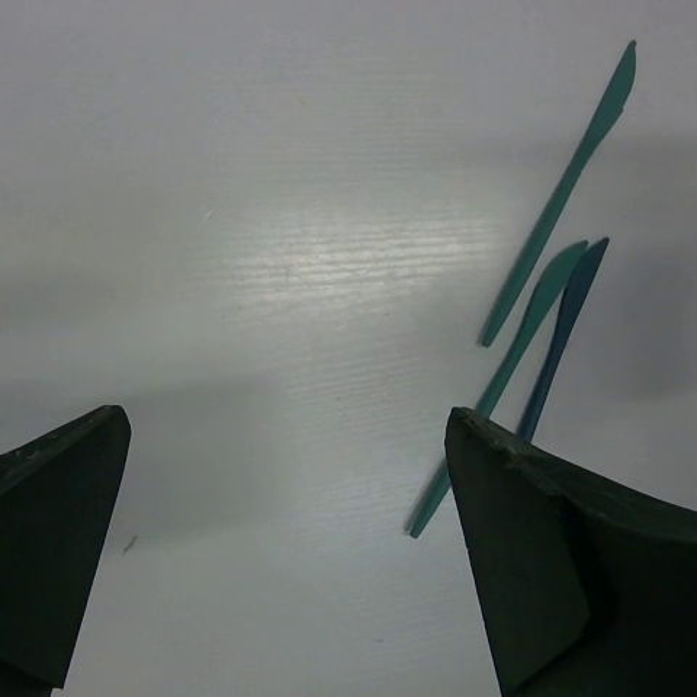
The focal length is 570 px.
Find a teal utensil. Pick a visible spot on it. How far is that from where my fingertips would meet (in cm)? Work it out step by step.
Where the fingertips would meet: pixel (283, 418), depth ≈ 14.9 cm
Teal utensil: pixel (610, 108), depth ≈ 30.8 cm
Forward = object depth − fingertip depth = 30.8 − 14.9 = 15.9 cm
Right of the fingertips ≈ 17.3 cm
Down from the fingertips ≈ -15.3 cm
Straight-line distance = √(forward² + right² + down²) = √(15.9² + 17.3² + (-15.3)²) = 28.0 cm
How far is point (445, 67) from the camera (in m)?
0.285
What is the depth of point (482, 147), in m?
0.293
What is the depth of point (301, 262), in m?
0.278
